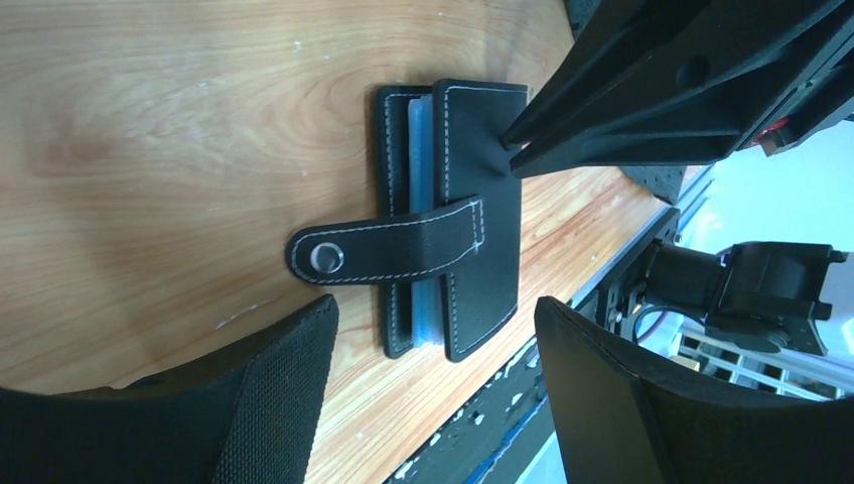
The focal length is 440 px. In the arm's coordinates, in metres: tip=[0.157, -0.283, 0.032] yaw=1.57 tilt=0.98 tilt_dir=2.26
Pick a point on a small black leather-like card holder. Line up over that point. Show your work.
Small black leather-like card holder: pixel (452, 244)
Going straight down, the gripper lands at: (389, 283)
Offset right in the picture ≈ 0.008 m
Offset up in the picture ≈ 0.019 m
Picture right, in the arm's axes = (cos(yaw), sin(yaw)) = (cos(1.57), sin(1.57)) = (0.001, 1.000)
Picture up, in the arm's axes = (-sin(yaw), cos(yaw)) = (-1.000, 0.001)
Move = offset right × picture right + offset up × picture up = 0.008 × (0.001, 1.000) + 0.019 × (-1.000, 0.001) = (-0.019, 0.008) m
Goal = tip + move = (0.157, -0.283) + (-0.019, 0.008) = (0.138, -0.275) m
Distance to move = √((-0.019)² + 0.008²) = 0.021 m
Lined up to begin with (within 0.02 m)? 0.021 ≥ 0.02, so no
